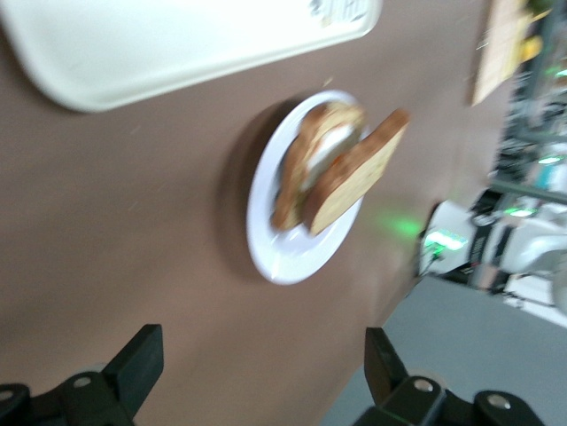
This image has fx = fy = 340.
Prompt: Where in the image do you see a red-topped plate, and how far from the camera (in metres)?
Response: red-topped plate not visible

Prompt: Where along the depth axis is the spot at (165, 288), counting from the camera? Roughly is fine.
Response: around 0.31 m

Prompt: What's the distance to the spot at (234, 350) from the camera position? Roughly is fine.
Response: around 0.42 m

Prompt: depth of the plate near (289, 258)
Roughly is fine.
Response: around 0.40 m

